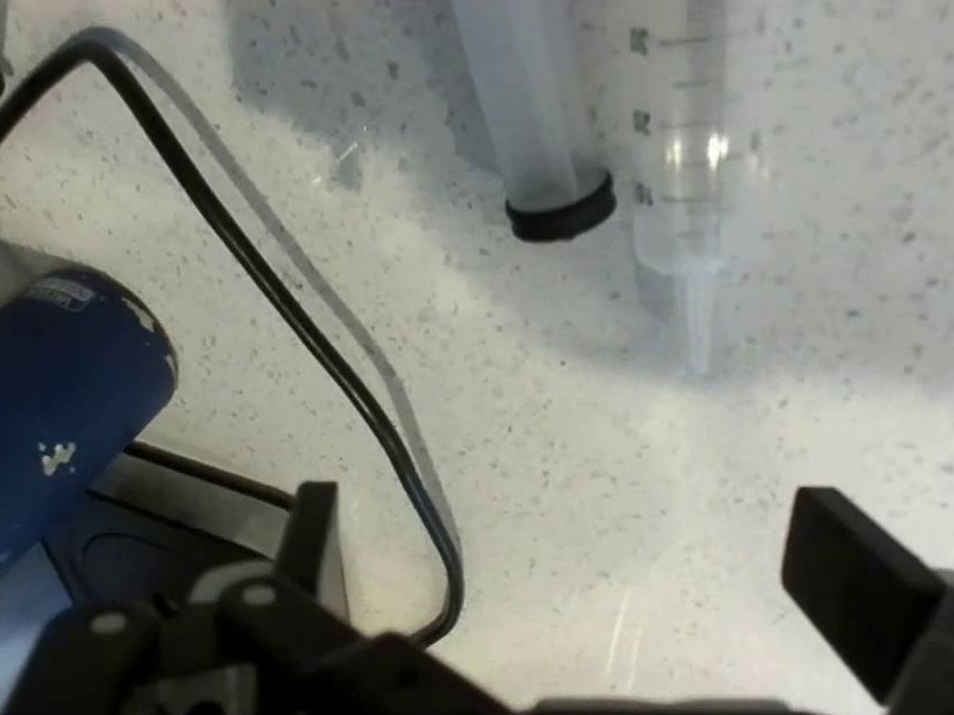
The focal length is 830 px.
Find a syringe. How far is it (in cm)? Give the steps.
Position in the image: (685, 155)
Edge pixels: (638, 187), (722, 186)
Size in pixels = sqrt((722 - 638)^2 + (187 - 186)^2) = 84 px
Physical size: about 2.1 cm
Distance from the camera = focal length * physical size / size in pixels = 830 * 2.1 / 84 = 20.8 cm
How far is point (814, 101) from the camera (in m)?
0.191
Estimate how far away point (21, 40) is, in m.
0.278
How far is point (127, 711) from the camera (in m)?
0.099
